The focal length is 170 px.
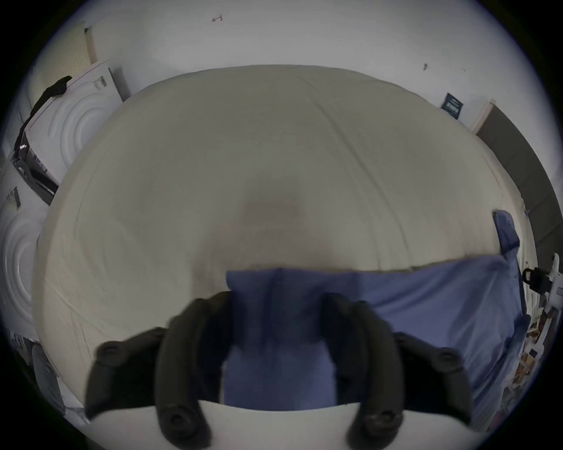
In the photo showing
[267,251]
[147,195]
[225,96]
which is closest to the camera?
[267,251]

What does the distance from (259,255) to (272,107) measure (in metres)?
0.226

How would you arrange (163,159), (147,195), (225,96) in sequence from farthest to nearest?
(225,96)
(163,159)
(147,195)

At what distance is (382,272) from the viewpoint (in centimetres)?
11.9

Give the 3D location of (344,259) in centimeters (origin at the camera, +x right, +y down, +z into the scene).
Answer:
(4.8, 2.6, 12.1)

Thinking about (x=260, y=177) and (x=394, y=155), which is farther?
(x=394, y=155)

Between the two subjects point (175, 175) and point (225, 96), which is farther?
point (225, 96)

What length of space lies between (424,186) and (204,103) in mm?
388

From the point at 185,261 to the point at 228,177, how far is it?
0.087m

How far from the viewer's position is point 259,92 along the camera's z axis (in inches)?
10.00

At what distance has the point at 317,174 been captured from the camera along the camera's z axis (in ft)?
0.508

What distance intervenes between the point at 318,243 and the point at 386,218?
7.3 cm

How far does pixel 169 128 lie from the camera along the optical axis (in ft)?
0.675

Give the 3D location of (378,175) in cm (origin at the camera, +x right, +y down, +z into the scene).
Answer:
(10.7, -5.5, 15.8)

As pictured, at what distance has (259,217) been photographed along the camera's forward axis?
0.135 meters

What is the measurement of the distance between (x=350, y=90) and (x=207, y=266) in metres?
0.447

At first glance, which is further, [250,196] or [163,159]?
[163,159]

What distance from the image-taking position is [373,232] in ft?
0.427

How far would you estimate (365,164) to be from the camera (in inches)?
6.47

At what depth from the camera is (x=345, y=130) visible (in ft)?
0.633

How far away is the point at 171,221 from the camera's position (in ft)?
0.436

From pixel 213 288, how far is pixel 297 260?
67 mm

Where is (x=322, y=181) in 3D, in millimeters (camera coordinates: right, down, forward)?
(39, -42, 151)
